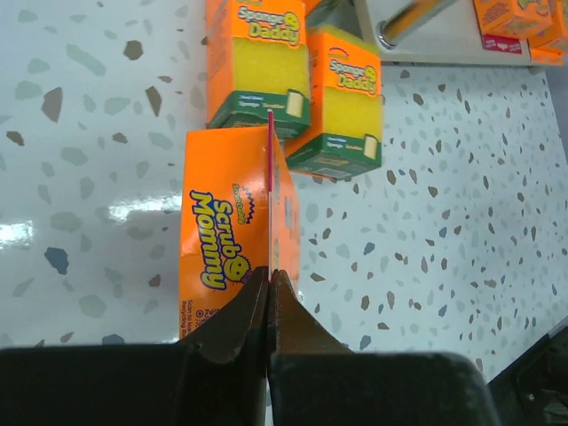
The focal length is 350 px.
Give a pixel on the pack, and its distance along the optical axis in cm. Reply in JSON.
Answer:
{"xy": [222, 230], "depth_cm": 14.5}

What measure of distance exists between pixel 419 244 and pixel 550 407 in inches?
13.72

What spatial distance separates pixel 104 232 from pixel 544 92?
792 mm

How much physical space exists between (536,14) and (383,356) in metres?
0.581

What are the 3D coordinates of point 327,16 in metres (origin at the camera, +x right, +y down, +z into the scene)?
(0.043, -0.222, 0.382)

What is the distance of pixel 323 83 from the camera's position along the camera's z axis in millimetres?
303

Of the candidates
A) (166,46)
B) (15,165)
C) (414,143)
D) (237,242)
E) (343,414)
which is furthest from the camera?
(414,143)

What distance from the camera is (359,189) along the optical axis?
1.307ft

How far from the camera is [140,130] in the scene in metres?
0.287

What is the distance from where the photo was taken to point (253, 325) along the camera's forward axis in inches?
3.33

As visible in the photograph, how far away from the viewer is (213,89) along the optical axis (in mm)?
301

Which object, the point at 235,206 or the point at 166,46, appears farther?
the point at 166,46

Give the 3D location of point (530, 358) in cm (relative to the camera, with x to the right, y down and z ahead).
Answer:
(36.8, 21.8, 52.4)

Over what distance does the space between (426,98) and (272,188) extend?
1.376ft

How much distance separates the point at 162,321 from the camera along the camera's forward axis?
0.913 ft

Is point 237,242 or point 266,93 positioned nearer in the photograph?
point 237,242

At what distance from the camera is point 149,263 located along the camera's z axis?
0.913ft

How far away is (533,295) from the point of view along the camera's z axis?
0.558m
